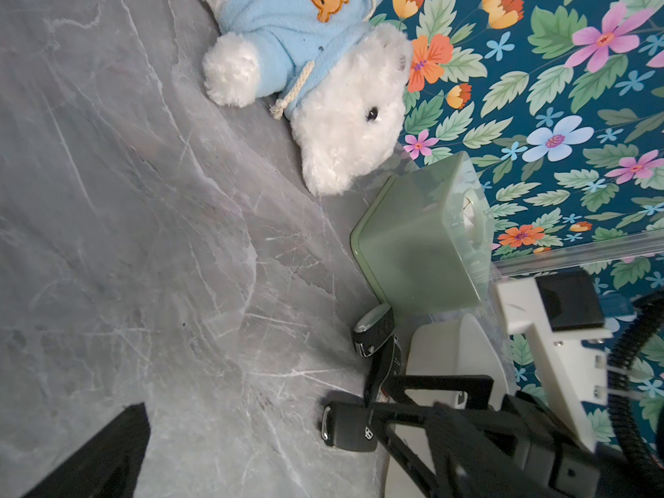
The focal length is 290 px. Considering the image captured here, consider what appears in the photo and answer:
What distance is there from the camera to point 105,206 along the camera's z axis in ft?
0.496

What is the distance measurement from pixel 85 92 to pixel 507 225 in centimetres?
78.9

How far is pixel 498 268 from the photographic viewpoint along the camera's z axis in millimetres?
858

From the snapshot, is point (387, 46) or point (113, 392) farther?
point (387, 46)

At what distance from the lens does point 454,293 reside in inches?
12.06

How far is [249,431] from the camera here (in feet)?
0.616

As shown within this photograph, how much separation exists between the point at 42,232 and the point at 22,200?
1.7 cm

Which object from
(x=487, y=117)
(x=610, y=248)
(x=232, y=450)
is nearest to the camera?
(x=232, y=450)

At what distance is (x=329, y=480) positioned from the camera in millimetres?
231

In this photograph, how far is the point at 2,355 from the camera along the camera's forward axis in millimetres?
107

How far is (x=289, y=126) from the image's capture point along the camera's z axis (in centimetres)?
29.4

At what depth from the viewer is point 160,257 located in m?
0.169

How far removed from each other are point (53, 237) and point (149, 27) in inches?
6.38

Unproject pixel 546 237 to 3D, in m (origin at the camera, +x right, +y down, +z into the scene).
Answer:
(0.495, -0.023, 0.756)

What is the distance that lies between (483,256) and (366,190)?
0.493 ft

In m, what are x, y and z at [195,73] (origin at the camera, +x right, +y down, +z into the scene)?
(-0.109, -0.131, 0.220)

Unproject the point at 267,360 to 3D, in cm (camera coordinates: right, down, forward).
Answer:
(-4.9, 7.9, 21.1)

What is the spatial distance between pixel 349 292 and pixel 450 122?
36.8 centimetres

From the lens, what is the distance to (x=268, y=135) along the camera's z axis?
10.54 inches

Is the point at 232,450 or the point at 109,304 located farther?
the point at 232,450

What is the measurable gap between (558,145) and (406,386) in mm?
520

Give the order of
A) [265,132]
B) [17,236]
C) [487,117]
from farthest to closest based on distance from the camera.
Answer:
[487,117] > [265,132] > [17,236]

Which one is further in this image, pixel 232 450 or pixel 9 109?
pixel 232 450
